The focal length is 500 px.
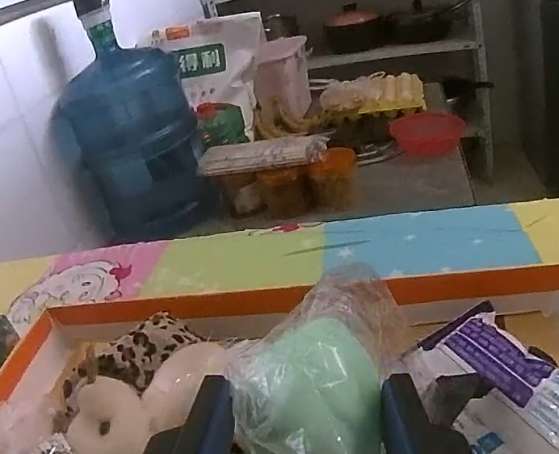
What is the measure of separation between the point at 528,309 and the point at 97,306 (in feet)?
0.758

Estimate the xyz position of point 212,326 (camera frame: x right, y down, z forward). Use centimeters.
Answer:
(-3.6, 5.2, 25.6)

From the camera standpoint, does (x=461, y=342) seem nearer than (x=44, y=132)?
Yes

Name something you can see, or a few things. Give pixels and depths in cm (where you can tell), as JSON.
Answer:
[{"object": "clear bag", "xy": [316, 407]}, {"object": "purple-and-white packet", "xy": [534, 399], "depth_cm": 13.8}, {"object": "water jug", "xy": [134, 140]}]

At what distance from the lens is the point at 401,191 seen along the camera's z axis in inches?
36.78

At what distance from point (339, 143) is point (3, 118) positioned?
0.752 metres

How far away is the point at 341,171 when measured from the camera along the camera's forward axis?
2.980 ft

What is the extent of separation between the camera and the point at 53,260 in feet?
1.376

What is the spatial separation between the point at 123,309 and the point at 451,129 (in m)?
0.954

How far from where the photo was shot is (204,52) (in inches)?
48.49

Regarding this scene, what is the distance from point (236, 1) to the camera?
1855mm

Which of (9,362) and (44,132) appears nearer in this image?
(9,362)

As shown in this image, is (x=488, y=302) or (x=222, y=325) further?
(x=222, y=325)

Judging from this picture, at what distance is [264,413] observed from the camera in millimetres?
108

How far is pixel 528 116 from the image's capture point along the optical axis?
1.787 metres

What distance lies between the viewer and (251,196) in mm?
995

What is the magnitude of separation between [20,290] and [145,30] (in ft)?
3.763

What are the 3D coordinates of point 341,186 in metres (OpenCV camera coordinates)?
(0.115, -0.076, 0.920)
